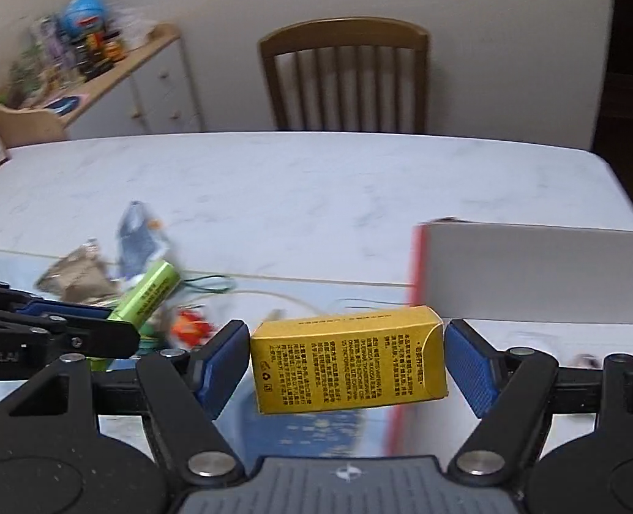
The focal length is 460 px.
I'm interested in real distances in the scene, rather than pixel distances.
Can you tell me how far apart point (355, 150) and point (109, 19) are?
1.064 m

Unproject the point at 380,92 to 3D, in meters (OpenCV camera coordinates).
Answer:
(0.172, -0.451, 1.190)

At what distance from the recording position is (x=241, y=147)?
68.6 centimetres

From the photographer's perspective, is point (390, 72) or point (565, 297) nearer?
point (565, 297)

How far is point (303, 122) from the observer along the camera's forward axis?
128.1cm

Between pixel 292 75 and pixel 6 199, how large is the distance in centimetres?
82.6

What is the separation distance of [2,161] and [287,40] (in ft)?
2.520

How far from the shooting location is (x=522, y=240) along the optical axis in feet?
1.070

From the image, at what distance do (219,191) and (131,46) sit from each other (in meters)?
0.871

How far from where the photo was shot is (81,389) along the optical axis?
0.250 ft

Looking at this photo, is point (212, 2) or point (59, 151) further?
point (212, 2)

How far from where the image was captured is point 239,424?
355mm

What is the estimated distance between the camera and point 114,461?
0.184 ft

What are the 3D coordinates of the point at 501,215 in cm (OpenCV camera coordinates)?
(21.2, -4.6, 49.5)

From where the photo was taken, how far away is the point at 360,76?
1183 mm

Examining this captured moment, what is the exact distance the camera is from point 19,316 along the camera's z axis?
0.158m

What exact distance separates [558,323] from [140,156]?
662 millimetres

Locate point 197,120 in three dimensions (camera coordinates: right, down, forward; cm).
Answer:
(-40.0, -44.6, 143.5)

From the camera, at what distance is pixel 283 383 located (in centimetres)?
14.0

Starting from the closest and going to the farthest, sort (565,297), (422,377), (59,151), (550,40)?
(422,377) < (565,297) < (59,151) < (550,40)

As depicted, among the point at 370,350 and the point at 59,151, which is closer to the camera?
the point at 370,350

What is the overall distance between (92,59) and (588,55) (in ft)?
4.667

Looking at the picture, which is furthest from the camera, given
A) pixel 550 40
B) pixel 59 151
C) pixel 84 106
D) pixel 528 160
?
pixel 550 40
